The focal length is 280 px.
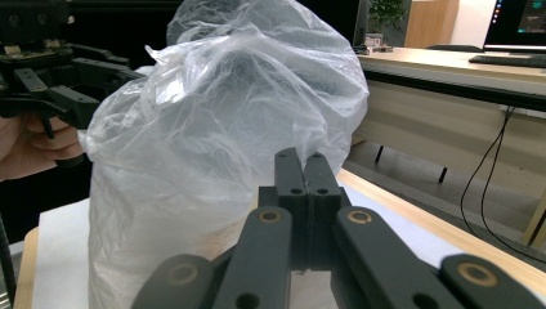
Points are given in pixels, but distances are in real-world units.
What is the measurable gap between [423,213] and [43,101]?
54.2 cm

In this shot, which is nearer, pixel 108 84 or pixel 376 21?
pixel 108 84

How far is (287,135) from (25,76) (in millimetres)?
204

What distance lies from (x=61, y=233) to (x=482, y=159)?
1558mm

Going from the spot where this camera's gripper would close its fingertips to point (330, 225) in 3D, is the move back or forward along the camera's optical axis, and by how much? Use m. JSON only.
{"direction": "back", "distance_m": 0.032}

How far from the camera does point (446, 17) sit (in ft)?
12.486

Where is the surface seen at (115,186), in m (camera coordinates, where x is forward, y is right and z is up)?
(0.116, -0.065, -0.013)

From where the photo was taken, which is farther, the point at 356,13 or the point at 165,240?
the point at 356,13

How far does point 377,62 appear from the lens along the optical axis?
1482 millimetres

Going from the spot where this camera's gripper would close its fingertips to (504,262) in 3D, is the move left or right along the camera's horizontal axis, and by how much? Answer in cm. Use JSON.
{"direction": "right", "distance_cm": 32.0}

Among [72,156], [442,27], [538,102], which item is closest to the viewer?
[72,156]

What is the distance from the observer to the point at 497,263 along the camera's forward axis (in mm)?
391

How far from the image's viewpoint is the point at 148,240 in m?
0.118

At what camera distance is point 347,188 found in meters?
0.547

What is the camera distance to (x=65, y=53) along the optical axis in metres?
0.222

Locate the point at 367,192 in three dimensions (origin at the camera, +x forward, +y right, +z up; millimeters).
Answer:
(547, 186, -75)

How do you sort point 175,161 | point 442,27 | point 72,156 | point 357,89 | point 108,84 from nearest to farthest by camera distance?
point 175,161 → point 357,89 → point 108,84 → point 72,156 → point 442,27

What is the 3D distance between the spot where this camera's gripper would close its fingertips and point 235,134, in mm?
29

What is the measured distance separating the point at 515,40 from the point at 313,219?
1.882 metres

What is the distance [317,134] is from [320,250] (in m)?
0.054

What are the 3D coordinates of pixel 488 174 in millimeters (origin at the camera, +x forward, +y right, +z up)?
(1287, 1001, -95)

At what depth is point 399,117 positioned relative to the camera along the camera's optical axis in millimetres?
1548

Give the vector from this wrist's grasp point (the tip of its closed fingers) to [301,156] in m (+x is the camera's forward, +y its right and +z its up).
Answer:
(0.005, 0.003, 0.006)

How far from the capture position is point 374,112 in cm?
166.9

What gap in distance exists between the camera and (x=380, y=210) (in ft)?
1.573

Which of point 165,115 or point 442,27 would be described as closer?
point 165,115

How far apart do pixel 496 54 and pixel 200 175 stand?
6.187 feet
